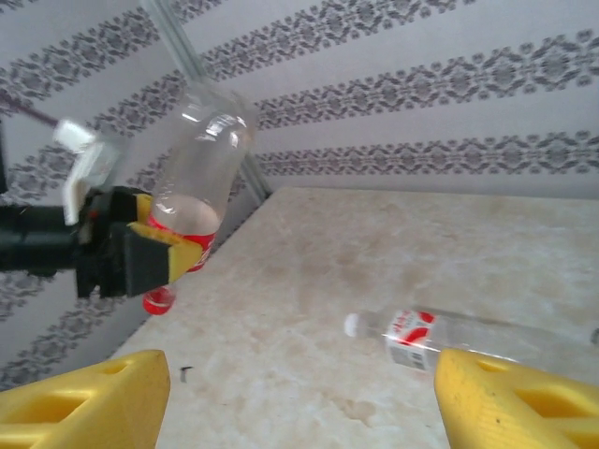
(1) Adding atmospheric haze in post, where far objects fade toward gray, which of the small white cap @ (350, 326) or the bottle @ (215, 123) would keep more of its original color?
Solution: The bottle.
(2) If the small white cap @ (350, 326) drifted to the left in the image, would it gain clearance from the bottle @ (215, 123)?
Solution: No.
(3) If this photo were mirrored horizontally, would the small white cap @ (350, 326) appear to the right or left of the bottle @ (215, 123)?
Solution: Left.
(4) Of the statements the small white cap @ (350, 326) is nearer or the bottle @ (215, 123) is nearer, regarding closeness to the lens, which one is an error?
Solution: The small white cap is nearer.
